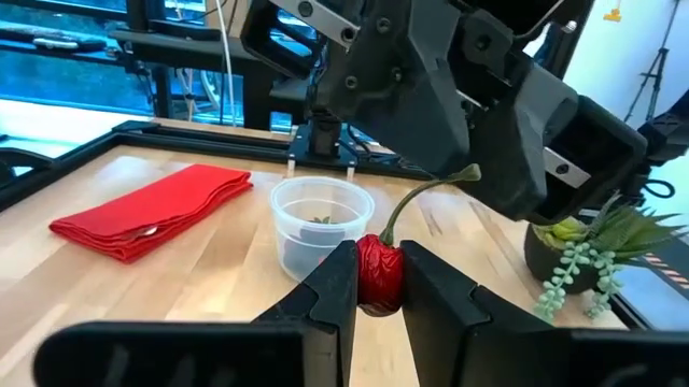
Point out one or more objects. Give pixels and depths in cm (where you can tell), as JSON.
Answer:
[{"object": "thin green stem", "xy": [405, 201]}, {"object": "bright red fruit", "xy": [378, 273], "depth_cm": 9.7}]

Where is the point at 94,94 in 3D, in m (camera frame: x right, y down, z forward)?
(-2.176, -0.889, 2.960)

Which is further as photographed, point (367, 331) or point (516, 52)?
point (367, 331)

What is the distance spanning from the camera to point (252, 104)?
925 millimetres

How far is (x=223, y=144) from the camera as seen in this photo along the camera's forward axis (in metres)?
0.65

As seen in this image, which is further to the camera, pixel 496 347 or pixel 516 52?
pixel 516 52

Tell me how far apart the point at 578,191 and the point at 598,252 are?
0.24m

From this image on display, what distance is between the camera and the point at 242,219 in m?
0.46

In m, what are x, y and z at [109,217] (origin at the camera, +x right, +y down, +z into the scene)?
(-0.268, 0.023, 0.389)

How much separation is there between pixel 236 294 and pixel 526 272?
34.4cm

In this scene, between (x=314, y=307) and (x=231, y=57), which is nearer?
(x=314, y=307)

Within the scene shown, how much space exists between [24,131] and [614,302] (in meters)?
3.49

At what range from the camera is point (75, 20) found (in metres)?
2.71

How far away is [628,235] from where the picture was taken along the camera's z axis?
350mm

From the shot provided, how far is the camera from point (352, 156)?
2.133ft

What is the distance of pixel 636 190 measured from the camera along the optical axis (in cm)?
60.7

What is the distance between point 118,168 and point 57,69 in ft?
10.72

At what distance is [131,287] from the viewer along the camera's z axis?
1.084 feet
